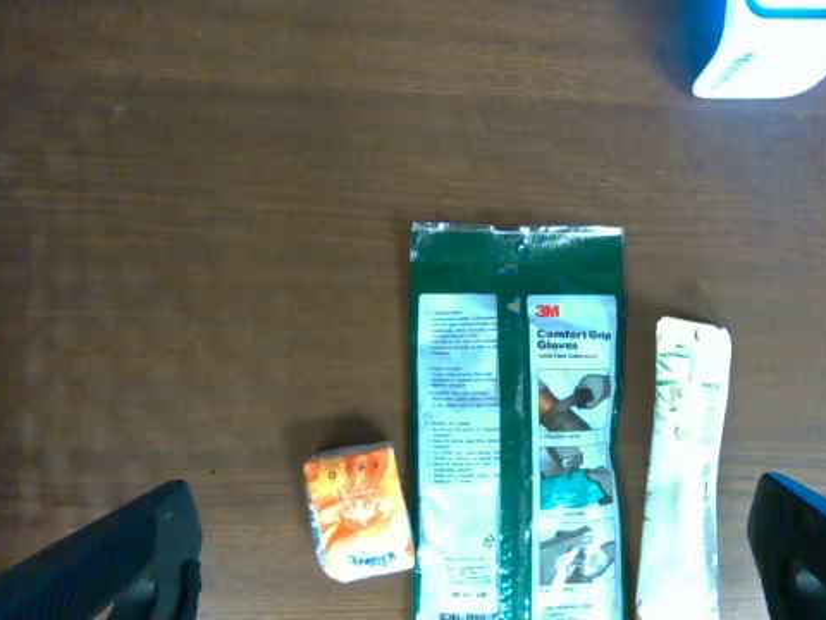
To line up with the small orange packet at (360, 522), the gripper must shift left.
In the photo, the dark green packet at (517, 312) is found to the right of the gripper.
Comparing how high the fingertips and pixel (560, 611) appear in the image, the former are higher.
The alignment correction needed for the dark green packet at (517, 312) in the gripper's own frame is 0.025 meters to the right and 0.088 meters down.
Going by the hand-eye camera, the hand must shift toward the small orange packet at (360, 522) down.
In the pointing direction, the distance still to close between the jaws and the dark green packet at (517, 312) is 0.253 meters.
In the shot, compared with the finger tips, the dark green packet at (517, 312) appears higher.
